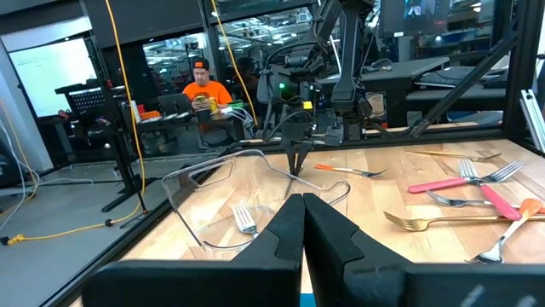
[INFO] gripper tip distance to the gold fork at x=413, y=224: 342 millimeters.
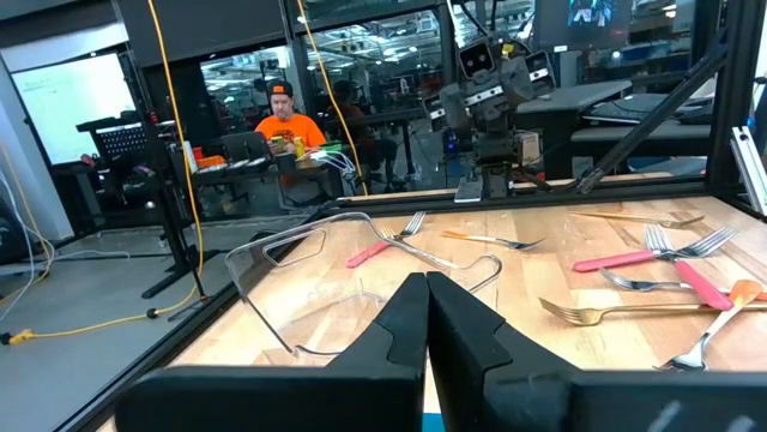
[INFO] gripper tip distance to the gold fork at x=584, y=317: 342 millimeters.
